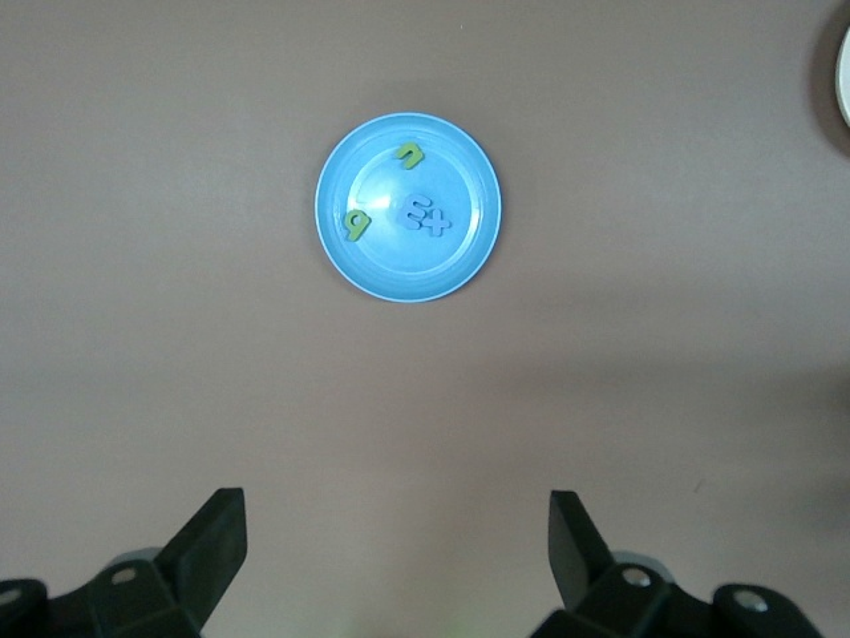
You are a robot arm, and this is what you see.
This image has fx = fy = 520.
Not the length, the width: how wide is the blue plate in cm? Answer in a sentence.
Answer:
The blue plate has a width of 19.7 centimetres.
